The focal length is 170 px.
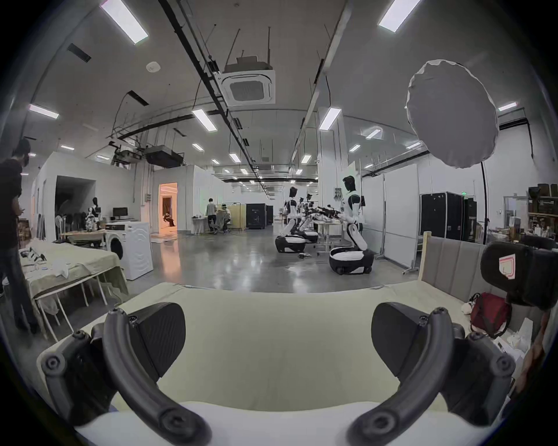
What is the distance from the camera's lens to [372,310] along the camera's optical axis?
2.299 feet

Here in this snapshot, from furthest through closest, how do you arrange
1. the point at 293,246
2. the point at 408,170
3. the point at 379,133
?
1. the point at 379,133
2. the point at 293,246
3. the point at 408,170

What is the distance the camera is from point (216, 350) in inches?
18.16

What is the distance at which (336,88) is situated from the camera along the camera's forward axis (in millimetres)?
4021

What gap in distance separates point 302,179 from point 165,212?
6.854 m

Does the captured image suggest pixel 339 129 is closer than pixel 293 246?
No

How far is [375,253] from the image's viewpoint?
3.255 m

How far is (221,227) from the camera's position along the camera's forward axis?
6.739 m

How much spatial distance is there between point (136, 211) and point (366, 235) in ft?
28.461

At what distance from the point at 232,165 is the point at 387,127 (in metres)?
8.132

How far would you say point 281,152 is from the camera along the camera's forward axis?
29.513 ft

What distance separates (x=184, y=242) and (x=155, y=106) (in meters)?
4.998

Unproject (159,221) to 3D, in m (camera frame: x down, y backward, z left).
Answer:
(-0.075, -6.315, 5.486)

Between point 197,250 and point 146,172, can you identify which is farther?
point 146,172

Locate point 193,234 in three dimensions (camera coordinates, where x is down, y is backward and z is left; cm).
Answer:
(47.0, -636.2, 360.1)

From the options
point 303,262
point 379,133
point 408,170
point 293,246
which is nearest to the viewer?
point 408,170

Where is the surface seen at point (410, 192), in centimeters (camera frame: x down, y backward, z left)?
(-51.6, -215.3, -218.9)

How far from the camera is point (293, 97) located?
15.487 ft

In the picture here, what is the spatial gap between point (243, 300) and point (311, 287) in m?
1.375

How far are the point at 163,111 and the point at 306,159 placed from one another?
625.0 cm

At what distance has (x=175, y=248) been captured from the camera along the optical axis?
4.020 meters

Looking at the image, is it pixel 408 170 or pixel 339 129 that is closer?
pixel 408 170

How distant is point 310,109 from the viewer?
4223mm
